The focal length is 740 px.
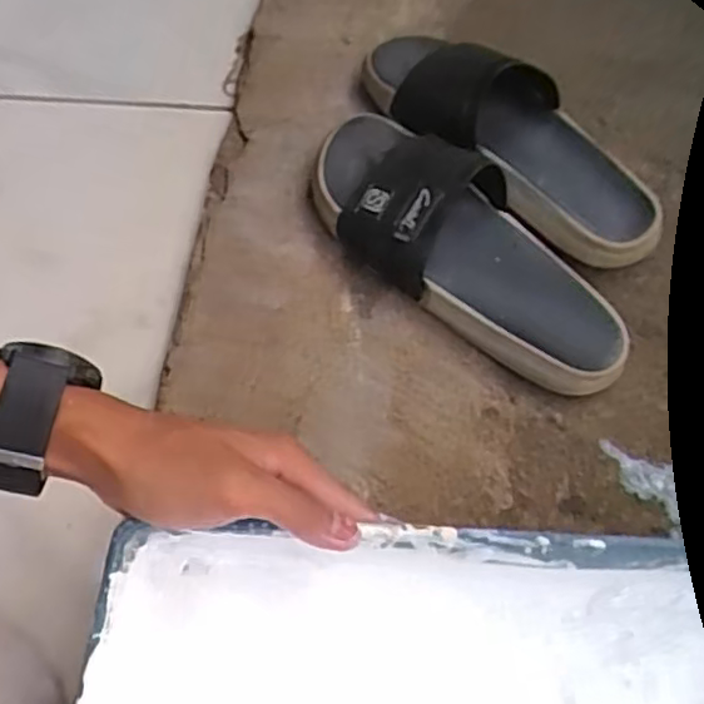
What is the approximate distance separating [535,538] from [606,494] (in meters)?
0.128

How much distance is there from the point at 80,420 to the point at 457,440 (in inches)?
9.31

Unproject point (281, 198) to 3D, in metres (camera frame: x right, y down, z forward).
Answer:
(-0.054, -0.117, 0.564)

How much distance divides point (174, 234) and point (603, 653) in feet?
1.327

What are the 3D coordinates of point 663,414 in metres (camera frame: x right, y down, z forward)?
(0.209, 0.042, 0.496)

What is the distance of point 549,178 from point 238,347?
25.6 cm

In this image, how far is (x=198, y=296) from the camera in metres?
0.511

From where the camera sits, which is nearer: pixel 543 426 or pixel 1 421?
pixel 1 421

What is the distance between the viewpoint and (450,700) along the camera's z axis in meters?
0.364

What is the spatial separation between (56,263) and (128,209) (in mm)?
70

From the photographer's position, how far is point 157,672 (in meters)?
0.340

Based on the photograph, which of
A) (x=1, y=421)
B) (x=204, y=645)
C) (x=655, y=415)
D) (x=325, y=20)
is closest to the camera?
(x=1, y=421)

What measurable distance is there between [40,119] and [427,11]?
1.219 feet

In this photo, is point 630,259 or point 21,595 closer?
point 21,595

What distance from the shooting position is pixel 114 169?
614mm

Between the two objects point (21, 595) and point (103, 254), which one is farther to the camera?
point (103, 254)

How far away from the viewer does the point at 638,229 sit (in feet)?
1.753

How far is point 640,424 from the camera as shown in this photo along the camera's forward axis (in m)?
0.488

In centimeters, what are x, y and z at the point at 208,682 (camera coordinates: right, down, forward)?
(-6.7, 15.5, 34.6)

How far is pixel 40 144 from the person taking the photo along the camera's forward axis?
2.073ft

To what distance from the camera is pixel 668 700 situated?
1.227ft

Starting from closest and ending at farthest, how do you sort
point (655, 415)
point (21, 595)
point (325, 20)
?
point (21, 595)
point (655, 415)
point (325, 20)

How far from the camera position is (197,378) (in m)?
0.478
